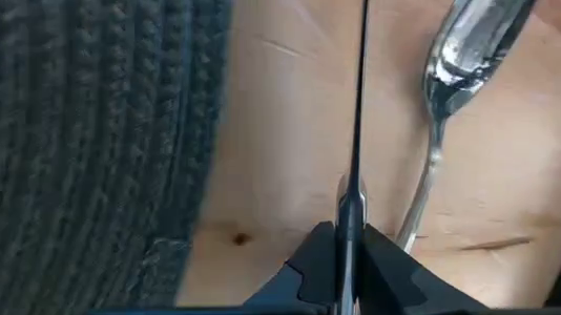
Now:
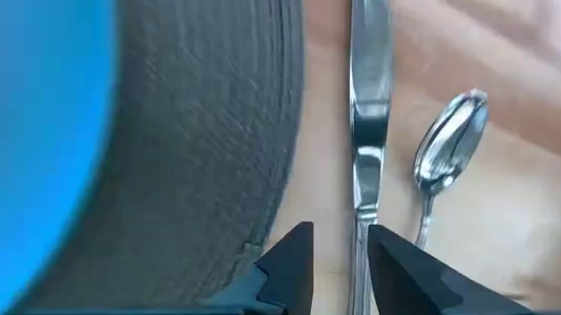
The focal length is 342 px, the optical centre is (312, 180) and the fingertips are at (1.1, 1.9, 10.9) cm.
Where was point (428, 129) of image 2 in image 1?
[448, 9]
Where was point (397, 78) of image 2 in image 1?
out of view
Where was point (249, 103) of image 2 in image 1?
out of view
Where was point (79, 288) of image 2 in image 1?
out of view
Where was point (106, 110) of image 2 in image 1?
out of view
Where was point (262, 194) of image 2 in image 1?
[170, 148]
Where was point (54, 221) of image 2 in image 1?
out of view
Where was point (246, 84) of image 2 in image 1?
out of view
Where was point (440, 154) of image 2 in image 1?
[469, 43]
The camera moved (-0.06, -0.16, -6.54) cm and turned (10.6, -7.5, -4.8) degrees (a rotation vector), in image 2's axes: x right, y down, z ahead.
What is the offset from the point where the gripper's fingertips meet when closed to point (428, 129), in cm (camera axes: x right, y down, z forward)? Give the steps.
Match in image 1: (448, 9)
Lens distortion: small
Corrected for the turn = (448, 9) rotated by (-10.6, 7.5, 4.8) degrees = (503, 87)
Shift in x = 503 - 428 = 75 px
Pixels from centre = 503 - 312 = 191 px
Depth = (focal length × move right - pixels from centre × move ahead) / shift = (342 × (-0.06) - 191 × (-6.54)) / 75 = (-20.52 - (-1249.14)) / 75 = 1228.62 / 75 = 16.4 cm
Right of the camera = (x - centre x) × depth / focal length = (428 - 312) × 16.4 / 342 = 5.6 cm
Down from the camera = (y - centre y) × depth / focal length = (129 - 180) × 16.4 / 342 = -2.4 cm
Offset = (right, down, depth) - fingertips = (5.6, -2.4, 16.4) - (1.1, 1.9, 10.9) = (4.5, -4.3, 5.5) cm
Is that point where the fingertips would close? no
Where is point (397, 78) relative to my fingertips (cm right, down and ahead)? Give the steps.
Match in image 1: out of view, so can't triangulate
Depth ≈ 15.8 cm
Right of the camera = (x - centre x) × depth / focal length = (397 - 312) × 15.8 / 342 = 3.9 cm
Down from the camera = (y - centre y) × depth / focal length = (78 - 180) × 15.8 / 342 = -4.7 cm
Offset = (right, down, depth) - fingertips = (3.9, -4.7, 15.8) - (1.1, 1.9, 10.9) = (2.8, -6.6, 4.9) cm
Is that point where the fingertips would close? no
